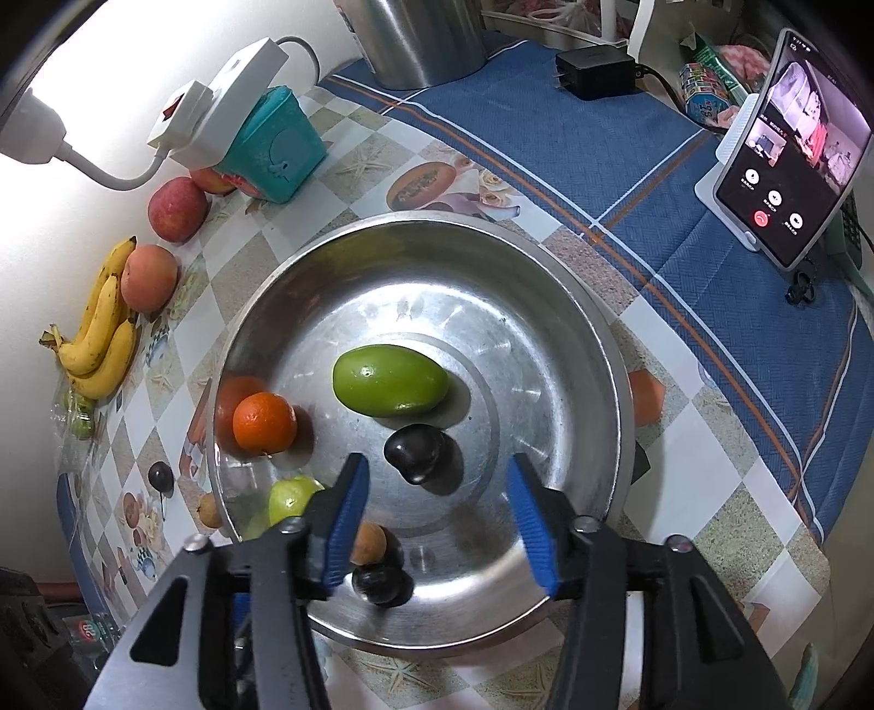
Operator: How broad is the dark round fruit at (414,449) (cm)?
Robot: Around 2.8 centimetres across.
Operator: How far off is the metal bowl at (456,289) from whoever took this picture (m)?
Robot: About 0.183 metres.
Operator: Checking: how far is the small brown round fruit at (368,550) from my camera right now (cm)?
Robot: Maybe 15.0 centimetres.
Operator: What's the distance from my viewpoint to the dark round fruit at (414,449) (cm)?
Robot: The camera is 15.3 centimetres from the dark round fruit at (414,449).
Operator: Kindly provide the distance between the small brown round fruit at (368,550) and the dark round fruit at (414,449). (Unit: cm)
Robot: Roughly 5.9 centimetres in a straight line.
